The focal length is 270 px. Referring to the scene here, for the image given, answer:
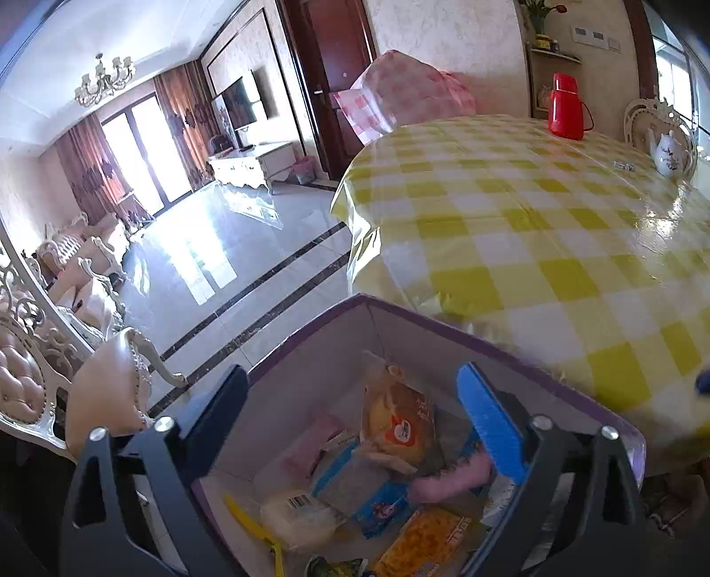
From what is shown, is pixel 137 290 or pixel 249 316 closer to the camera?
pixel 249 316

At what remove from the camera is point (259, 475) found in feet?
0.782

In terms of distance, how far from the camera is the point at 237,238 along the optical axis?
7.403 feet

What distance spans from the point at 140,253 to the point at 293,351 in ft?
12.479

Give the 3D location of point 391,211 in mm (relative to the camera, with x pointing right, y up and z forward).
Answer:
(50, 108, 355)

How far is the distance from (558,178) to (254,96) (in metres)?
3.560

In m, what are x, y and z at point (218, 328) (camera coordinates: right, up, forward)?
(-0.787, -0.214, 1.444)

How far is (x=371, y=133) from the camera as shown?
45.99 inches

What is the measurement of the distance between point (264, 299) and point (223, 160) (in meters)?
2.951

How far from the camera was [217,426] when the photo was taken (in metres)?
0.075

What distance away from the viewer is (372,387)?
0.260 metres

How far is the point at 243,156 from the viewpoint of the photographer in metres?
2.955

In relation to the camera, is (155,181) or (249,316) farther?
(155,181)

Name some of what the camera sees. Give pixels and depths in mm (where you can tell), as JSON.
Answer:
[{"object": "padded chair", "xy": [106, 391]}, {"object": "white teapot", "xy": [669, 153]}, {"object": "red flask", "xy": [567, 106]}, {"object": "orange bread packet", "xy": [399, 421], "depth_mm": 197}, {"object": "pink packet", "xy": [448, 479], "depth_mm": 167}, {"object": "barcode", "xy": [299, 502], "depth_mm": 188}]

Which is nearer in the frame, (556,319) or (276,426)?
(556,319)

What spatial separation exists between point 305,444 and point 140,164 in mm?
5279

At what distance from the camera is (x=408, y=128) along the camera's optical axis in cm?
77.6

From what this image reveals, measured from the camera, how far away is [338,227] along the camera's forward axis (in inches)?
78.07
